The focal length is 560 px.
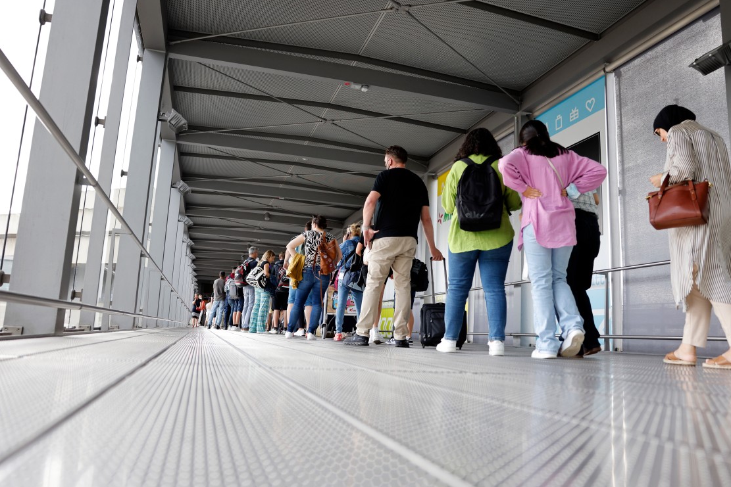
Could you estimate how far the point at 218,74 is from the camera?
8.63 meters

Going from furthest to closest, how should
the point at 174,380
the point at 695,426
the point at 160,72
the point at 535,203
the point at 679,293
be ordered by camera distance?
the point at 160,72 > the point at 535,203 > the point at 679,293 > the point at 174,380 > the point at 695,426

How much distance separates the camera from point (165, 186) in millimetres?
11338

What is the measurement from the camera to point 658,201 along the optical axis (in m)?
2.83

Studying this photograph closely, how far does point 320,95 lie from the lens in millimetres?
9139

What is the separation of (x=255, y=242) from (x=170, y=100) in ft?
43.0

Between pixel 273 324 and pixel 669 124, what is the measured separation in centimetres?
797

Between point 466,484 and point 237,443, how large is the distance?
29 centimetres

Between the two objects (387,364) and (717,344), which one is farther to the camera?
(717,344)

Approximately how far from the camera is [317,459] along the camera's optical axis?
1.96 ft

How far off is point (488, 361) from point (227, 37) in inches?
257

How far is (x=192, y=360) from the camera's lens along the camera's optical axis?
80.7 inches

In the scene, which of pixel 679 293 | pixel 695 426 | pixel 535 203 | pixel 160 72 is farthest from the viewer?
pixel 160 72

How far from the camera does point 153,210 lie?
10.9m

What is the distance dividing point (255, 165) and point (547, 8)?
25.1 feet

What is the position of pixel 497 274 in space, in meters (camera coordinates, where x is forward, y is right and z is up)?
(3.75, 0.90, -0.21)

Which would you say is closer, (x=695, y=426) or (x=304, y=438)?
(x=304, y=438)

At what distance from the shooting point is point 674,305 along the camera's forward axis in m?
5.75

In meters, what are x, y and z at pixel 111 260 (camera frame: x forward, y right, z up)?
(5.27, -2.38, -0.16)

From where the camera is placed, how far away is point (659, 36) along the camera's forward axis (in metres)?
6.33

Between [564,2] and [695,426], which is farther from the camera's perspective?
[564,2]

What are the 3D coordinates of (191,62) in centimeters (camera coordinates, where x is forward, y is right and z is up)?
(838, -262, 272)

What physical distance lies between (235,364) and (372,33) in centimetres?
638
